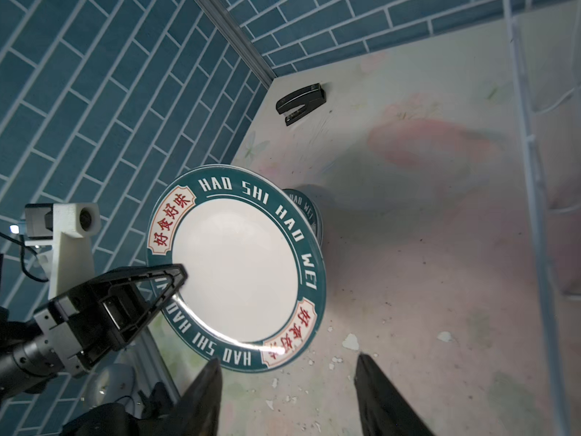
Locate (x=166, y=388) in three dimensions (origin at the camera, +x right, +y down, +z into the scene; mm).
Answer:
(-240, 307, 455)

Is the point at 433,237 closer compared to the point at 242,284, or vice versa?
the point at 242,284

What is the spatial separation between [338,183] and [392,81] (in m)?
0.188

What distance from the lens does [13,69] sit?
425 mm

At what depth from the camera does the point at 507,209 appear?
260mm

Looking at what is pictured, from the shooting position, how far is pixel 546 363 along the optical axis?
0.660ft

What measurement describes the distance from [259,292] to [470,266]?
0.222 m

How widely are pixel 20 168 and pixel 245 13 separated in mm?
565

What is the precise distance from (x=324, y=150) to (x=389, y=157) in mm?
127

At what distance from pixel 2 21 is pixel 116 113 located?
0.179 meters

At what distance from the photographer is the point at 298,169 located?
486 mm

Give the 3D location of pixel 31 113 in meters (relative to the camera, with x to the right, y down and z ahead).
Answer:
(-0.472, -0.179, 0.447)

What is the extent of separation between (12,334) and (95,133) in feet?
1.421

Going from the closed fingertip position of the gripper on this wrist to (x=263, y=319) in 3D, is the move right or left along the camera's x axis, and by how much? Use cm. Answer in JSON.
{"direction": "left", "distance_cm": 2.1}

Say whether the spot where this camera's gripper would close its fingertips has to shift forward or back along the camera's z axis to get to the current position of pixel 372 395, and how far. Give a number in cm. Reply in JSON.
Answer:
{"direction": "back", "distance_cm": 2.4}

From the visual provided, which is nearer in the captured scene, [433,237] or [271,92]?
[433,237]

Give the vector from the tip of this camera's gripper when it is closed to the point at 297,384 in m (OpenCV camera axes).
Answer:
(0.011, 0.152, 0.225)

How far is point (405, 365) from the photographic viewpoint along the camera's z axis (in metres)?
0.257

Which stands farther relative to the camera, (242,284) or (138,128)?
(138,128)

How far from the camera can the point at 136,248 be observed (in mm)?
602

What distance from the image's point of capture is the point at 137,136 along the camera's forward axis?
56.5 centimetres

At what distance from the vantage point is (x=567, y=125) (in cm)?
26.0

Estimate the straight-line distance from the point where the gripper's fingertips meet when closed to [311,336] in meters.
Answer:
0.106

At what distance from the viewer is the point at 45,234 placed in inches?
8.18

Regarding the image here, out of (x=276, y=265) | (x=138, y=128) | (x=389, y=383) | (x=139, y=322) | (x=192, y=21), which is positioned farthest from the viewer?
(x=192, y=21)

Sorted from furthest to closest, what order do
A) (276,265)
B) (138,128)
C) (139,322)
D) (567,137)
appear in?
(138,128) > (567,137) > (139,322) > (276,265)

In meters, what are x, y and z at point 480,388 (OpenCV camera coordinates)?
(0.171, 0.144, 0.217)
